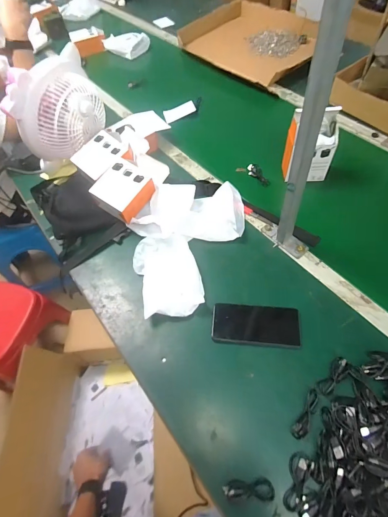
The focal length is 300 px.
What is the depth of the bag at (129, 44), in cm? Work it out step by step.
Edge pixels: (104, 49), (150, 44)
Real span ≈ 18.9 cm
Span in the image = √((150 - 104)² + (49 - 44)²) = 46 px
Distance = focal length × real span / span in the image = 300 × 18.9 / 46 = 123.3 cm
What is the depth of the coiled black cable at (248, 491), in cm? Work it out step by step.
Edge pixels: (222, 489), (274, 489)
Real span ≈ 7.5 cm
Span in the image = 274 - 222 = 52 px
Distance = focal length × real span / span in the image = 300 × 7.5 / 52 = 43.3 cm
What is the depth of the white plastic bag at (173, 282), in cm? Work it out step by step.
Edge pixels: (173, 235), (172, 317)
Real span ≈ 17.0 cm
Span in the image = √((173 - 172)² + (317 - 235)²) = 82 px
Distance = focal length × real span / span in the image = 300 × 17.0 / 82 = 62.2 cm
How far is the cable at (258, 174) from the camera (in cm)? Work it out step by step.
Edge pixels: (247, 166), (269, 184)
Real span ≈ 7.5 cm
Span in the image = √((269 - 247)² + (184 - 166)²) = 28 px
Distance = focal length × real span / span in the image = 300 × 7.5 / 28 = 80.4 cm
